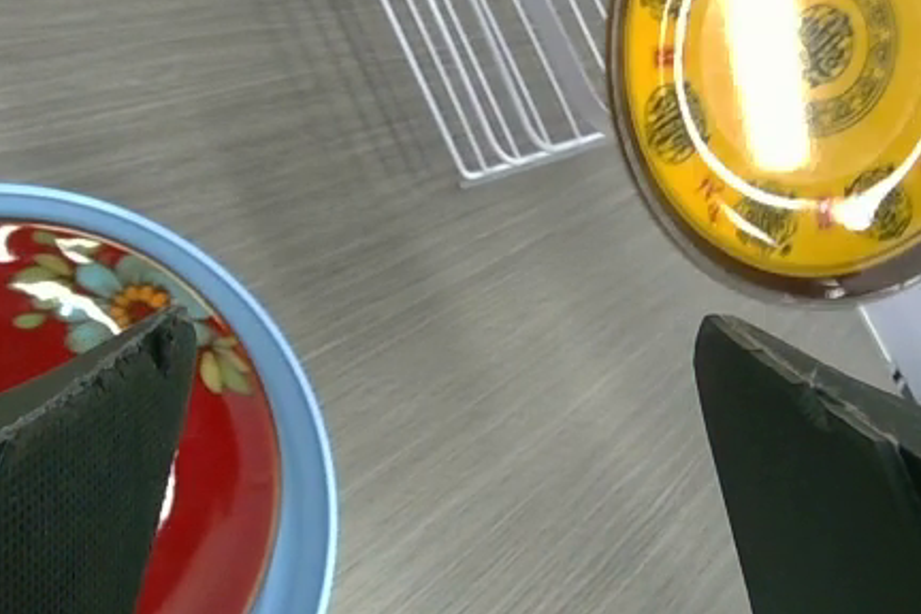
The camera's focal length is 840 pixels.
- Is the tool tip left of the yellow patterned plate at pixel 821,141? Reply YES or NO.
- YES
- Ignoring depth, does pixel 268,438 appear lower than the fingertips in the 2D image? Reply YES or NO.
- YES
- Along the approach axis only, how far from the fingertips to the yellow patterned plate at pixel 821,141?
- 9.9 centimetres
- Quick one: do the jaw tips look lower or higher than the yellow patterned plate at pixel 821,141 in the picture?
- lower
